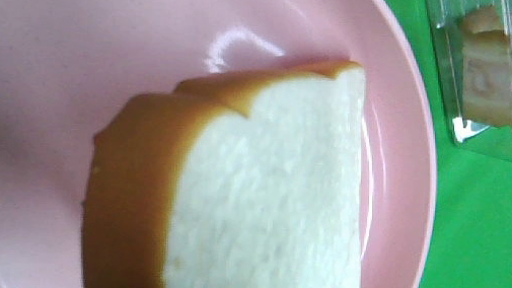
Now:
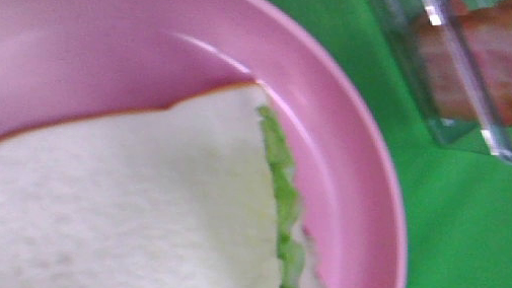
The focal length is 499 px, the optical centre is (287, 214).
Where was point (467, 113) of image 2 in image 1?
[501, 120]
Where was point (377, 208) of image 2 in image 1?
[418, 198]
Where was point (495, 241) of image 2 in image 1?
[477, 235]
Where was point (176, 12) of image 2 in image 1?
out of view
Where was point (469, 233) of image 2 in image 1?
[461, 226]
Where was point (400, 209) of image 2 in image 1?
[440, 202]
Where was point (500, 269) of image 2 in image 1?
[476, 260]
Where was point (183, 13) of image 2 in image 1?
out of view
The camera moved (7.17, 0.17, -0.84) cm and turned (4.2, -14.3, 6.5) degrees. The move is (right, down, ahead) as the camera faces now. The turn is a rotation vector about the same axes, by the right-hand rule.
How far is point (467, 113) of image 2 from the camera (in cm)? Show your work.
Match in image 1: (501, 120)
Lens distortion: small
Corrected for the turn = (501, 120) rotated by (-4.2, 14.3, -6.5) degrees = (653, 112)
Shift in x = 653 - 467 = 186 px
Pixels from centre = 653 - 287 = 366 px
Depth = (focal length × move right - pixels from centre × move ahead) / shift = (499 × 7.17 - 366 × (-0.84)) / 186 = (3577.83 - (-307.44)) / 186 = 3885.27 / 186 = 20.9 cm
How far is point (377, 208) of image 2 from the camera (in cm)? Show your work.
Match in image 1: (418, 198)
Lens distortion: small
Corrected for the turn = (418, 198) rotated by (-4.2, 14.3, -6.5) degrees = (562, 211)
Shift in x = 562 - 377 = 185 px
Pixels from centre = 562 - 287 = 275 px
Depth = (focal length × move right - pixels from centre × move ahead) / shift = (499 × 7.17 - 275 × (-0.84)) / 185 = (3577.83 - (-231)) / 185 = 3808.83 / 185 = 20.6 cm
